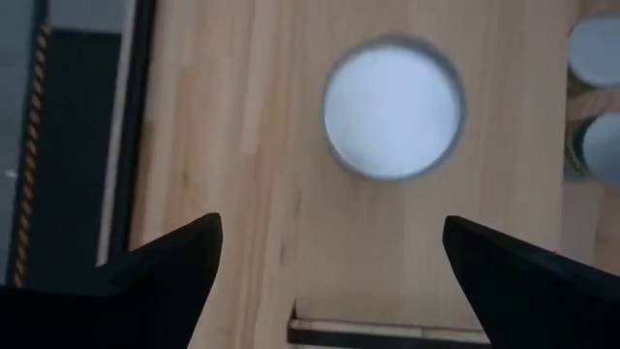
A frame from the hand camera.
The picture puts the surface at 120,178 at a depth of 394 mm.
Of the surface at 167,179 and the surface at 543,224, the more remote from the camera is the surface at 167,179.
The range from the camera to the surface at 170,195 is 400 mm.
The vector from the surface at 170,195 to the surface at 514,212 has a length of 374 mm.
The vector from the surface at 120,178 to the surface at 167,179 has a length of 57 mm.
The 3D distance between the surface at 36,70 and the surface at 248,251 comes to 1476 mm.
